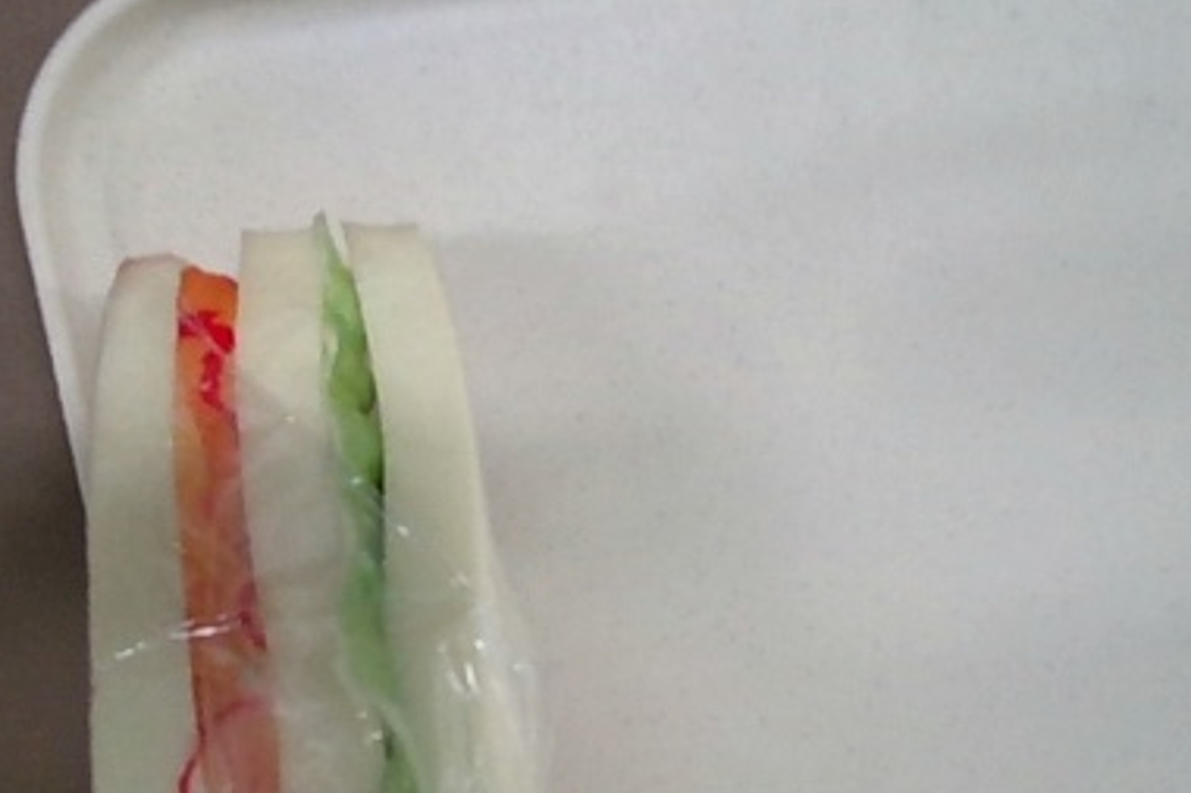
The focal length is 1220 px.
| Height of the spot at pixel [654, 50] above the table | 0 cm |
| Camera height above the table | 21 cm |
